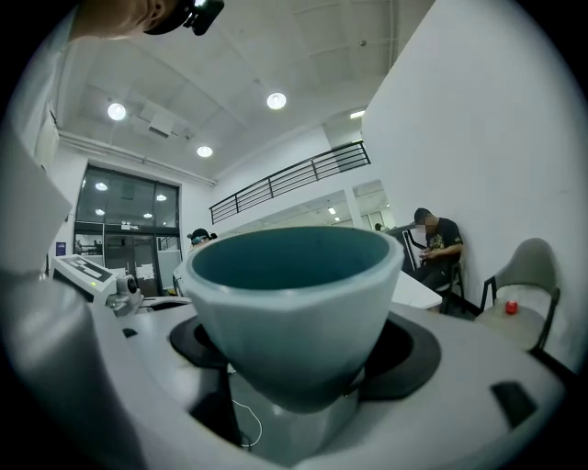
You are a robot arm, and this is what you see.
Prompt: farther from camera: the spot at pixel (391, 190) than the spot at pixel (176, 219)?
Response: No

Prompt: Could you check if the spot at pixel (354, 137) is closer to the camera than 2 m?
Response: No

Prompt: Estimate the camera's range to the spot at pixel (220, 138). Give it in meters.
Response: 4.31 m

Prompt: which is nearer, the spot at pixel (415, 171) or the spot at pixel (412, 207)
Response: The spot at pixel (415, 171)

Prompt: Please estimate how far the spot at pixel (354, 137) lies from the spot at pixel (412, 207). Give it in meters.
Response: 4.10 m

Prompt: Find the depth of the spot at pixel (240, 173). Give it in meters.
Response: 5.27 m

